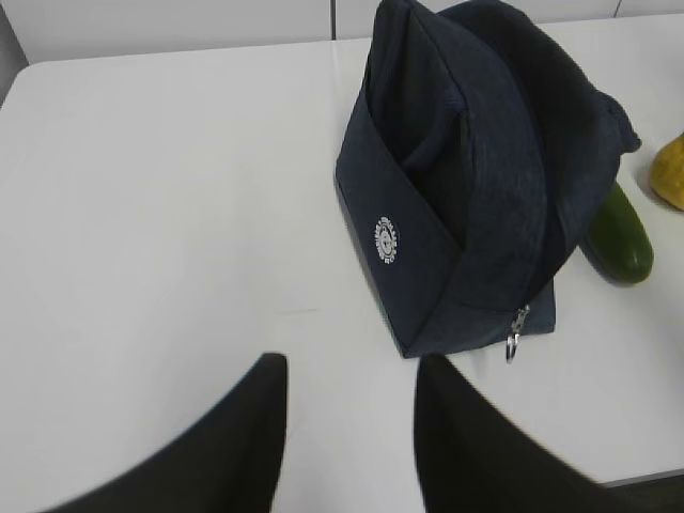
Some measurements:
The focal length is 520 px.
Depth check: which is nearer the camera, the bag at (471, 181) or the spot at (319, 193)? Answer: The bag at (471, 181) is in front.
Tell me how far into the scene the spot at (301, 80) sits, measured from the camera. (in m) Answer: I'd say 0.623 meters.
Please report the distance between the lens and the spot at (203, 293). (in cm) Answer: I'd say 42.2 centimeters.
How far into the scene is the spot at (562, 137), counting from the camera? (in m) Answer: Approximately 0.288 meters.
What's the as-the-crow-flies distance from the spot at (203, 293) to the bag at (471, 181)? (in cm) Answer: Approximately 24.7 centimeters.
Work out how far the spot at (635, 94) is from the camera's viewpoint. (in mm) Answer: It's about 604 millimeters away.
